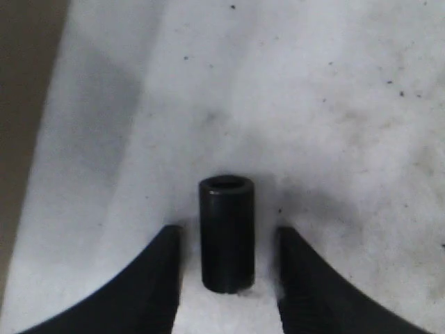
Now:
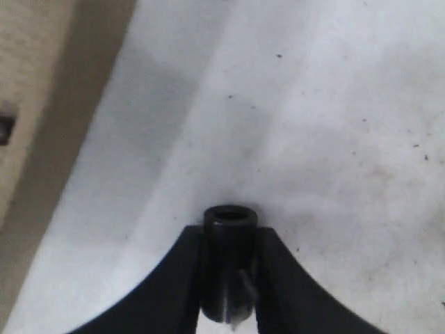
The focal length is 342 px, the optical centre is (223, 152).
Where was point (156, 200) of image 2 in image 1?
[127, 180]
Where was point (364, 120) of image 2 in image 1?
[330, 63]
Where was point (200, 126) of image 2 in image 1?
[159, 95]
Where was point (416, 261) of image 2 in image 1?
[406, 206]
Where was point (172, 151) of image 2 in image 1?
[134, 125]
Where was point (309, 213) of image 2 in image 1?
[286, 171]
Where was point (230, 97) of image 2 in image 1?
[185, 58]
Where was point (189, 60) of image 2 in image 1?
[134, 24]
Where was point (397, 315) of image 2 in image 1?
[395, 265]
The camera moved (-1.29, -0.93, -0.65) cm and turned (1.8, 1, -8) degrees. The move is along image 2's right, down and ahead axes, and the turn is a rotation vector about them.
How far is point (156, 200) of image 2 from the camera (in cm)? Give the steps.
In image 1: (127, 180)
Lens distortion: small
With the camera's turn undone = (127, 180) rotated by (-1.8, -1, 8) degrees = (117, 177)
Parallax in x = 117 − 156 = -39 px
Pixels from centre = 117 − 223 = -106 px
Depth = (focal length × move right − pixels from centre × move ahead) / parallax = (342 × (-1.29) − (-106) × (-0.65)) / (-39) = (-441.18 − 68.9) / (-39) = -510.08 / (-39) = 13.1 cm
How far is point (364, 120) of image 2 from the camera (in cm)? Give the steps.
In image 1: (330, 63)
Lens distortion: small
With the camera's turn undone = (330, 63) rotated by (-1.8, -1, 8) degrees = (333, 90)
Parallax in x = 333 − 364 = -31 px
Pixels from centre = 333 − 223 = 110 px
Depth = (focal length × move right − pixels from centre × move ahead) / parallax = (342 × (-1.29) − 110 × (-0.65)) / (-31) = (-441.18 − (-71.5)) / (-31) = -369.68 / (-31) = 11.9 cm
